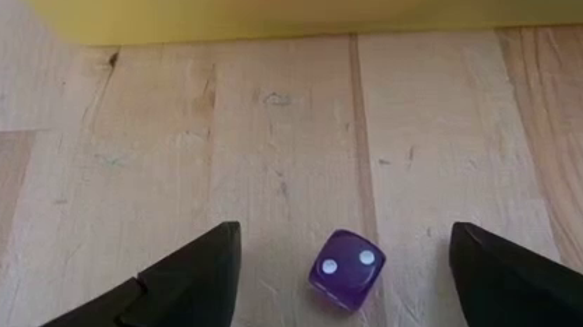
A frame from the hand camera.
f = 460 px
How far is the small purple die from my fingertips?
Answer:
0.012 m
